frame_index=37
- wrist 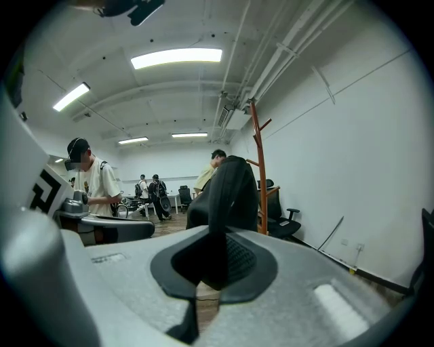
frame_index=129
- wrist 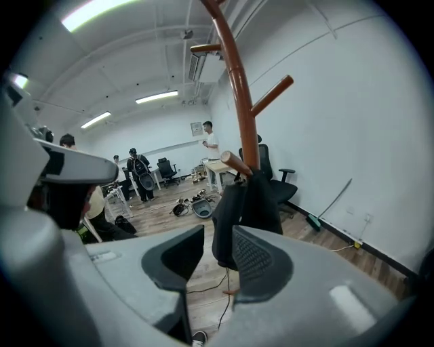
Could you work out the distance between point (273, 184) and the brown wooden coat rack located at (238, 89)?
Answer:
1.49m
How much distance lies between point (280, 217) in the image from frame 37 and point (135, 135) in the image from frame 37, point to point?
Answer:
5.81m
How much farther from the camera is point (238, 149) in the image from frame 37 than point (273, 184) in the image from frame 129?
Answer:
2.72m
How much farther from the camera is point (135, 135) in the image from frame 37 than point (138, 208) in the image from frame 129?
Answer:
1.31m
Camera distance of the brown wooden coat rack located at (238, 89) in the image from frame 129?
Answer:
0.15m
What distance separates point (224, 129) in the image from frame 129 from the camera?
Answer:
3.26m
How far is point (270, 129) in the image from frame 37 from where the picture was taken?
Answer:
2.12m
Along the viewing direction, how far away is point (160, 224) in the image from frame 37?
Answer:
2.75m
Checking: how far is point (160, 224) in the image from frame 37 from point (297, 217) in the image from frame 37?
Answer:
3.53m
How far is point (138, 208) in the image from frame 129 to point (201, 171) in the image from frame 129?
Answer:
2.86m
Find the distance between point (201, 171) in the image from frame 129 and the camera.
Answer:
4.53m
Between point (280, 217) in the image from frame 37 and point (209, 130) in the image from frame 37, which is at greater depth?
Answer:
Point (209, 130) in the image from frame 37
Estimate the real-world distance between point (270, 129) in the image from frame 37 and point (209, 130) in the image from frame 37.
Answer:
2.61m
